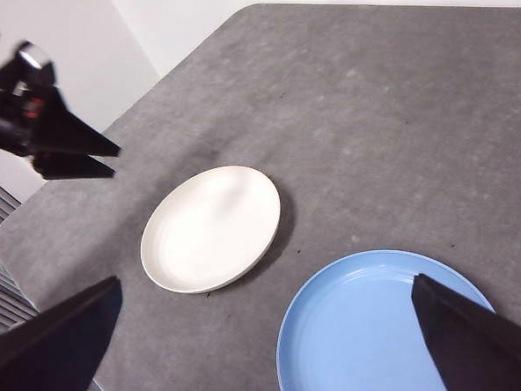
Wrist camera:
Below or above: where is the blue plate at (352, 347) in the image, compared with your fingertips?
below
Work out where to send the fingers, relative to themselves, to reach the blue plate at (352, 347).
8.1 cm right, 20.4 cm down, 19.7 cm forward
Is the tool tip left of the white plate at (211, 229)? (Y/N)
N
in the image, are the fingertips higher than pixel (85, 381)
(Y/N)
Y
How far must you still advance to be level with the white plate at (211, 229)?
about 38.6 cm
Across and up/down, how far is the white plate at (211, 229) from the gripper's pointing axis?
7.6 cm left, 17.3 cm down
